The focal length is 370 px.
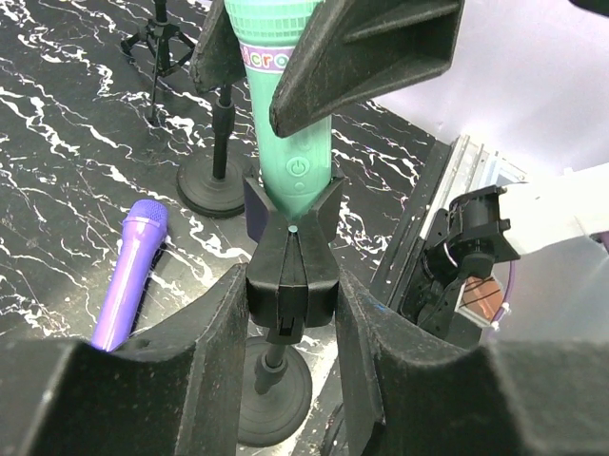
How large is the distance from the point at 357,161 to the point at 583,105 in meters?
0.345

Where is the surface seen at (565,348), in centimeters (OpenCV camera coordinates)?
(2.5, 1.1, 3.4)

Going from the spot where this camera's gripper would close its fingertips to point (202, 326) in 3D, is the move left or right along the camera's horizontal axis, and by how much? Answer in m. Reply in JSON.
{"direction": "left", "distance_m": 0.020}

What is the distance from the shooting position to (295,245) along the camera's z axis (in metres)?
0.145

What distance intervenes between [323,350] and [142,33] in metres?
0.481

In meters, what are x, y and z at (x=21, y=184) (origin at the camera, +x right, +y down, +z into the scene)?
(-0.335, -0.056, 0.446)

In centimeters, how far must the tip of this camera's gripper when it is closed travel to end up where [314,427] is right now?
32.1

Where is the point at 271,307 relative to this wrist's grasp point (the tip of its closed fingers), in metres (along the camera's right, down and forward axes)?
(-0.007, 0.008, -0.024)

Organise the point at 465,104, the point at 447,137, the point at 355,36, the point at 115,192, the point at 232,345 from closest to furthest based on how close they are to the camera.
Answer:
1. the point at 232,345
2. the point at 355,36
3. the point at 115,192
4. the point at 465,104
5. the point at 447,137

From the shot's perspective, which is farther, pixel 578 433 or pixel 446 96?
pixel 446 96

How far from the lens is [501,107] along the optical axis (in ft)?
1.998

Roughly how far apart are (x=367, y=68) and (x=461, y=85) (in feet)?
1.831

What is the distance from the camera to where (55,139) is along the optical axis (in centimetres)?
48.6

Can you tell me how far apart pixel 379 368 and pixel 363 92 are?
106 mm

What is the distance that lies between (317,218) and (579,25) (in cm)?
54.9

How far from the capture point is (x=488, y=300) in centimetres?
52.5

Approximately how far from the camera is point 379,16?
12.7cm

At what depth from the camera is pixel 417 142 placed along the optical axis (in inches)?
25.45

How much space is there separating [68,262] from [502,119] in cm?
67.8

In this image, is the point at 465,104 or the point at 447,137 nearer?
the point at 465,104

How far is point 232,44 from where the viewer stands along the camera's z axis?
0.151 meters

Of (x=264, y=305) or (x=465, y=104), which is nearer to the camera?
(x=264, y=305)

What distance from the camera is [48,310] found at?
39.0 cm

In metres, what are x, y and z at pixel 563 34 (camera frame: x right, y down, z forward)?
(0.359, -0.265, 0.496)

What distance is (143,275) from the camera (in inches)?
15.93

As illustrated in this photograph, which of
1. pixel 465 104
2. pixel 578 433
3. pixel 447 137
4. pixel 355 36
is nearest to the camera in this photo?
pixel 578 433

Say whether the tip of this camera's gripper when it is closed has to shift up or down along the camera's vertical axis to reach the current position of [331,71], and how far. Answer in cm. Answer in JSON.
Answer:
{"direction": "up", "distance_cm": 7.2}
